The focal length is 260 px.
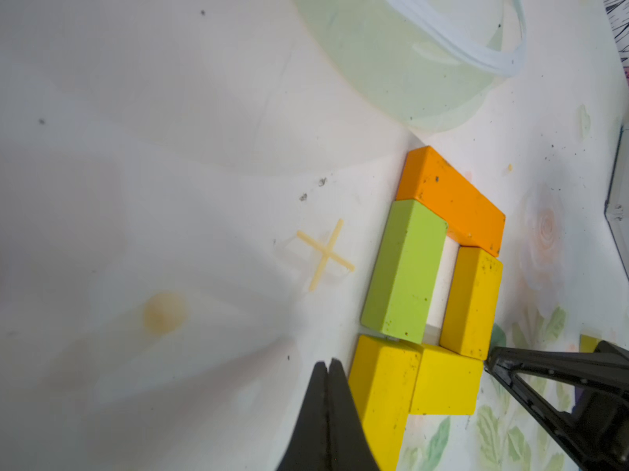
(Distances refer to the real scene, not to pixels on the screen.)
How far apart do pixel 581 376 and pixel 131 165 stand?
10.19 inches

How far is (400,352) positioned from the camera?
0.121m

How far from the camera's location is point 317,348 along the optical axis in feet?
0.378

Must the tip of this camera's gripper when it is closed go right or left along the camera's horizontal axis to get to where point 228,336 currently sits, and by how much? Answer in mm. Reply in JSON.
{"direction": "left", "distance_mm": 37}

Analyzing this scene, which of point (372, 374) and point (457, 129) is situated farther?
point (457, 129)

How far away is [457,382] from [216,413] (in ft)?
0.405

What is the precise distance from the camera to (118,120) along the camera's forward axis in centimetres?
8.0

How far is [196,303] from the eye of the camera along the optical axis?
92 millimetres

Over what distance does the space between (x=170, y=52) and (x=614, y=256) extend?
0.552m

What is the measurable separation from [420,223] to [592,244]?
1.111 feet

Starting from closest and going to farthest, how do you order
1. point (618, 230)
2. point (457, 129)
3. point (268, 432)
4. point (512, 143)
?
point (268, 432)
point (457, 129)
point (512, 143)
point (618, 230)

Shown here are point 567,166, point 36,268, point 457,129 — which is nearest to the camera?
point 36,268

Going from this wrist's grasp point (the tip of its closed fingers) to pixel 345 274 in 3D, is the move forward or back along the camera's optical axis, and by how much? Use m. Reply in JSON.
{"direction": "forward", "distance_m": 0.025}

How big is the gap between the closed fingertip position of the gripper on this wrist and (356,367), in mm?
30

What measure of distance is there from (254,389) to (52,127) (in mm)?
98

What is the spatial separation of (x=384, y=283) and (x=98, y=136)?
0.113 m

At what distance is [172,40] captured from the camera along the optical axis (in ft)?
0.282

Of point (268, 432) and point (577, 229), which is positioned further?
point (577, 229)

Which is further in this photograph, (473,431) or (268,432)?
(473,431)

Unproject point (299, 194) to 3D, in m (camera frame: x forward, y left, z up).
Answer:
(0.109, 0.006, 0.016)

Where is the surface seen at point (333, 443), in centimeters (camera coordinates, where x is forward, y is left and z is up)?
(6.3, -0.5, -4.6)

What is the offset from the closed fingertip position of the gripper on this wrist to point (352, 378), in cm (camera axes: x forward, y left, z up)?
(2.6, -1.2, -1.3)

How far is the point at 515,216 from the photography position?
0.203 m

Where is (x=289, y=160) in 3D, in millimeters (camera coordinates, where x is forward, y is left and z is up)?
(106, 10, 28)

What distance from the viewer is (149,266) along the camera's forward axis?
0.085 metres

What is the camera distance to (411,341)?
0.431ft

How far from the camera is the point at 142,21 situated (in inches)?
3.23
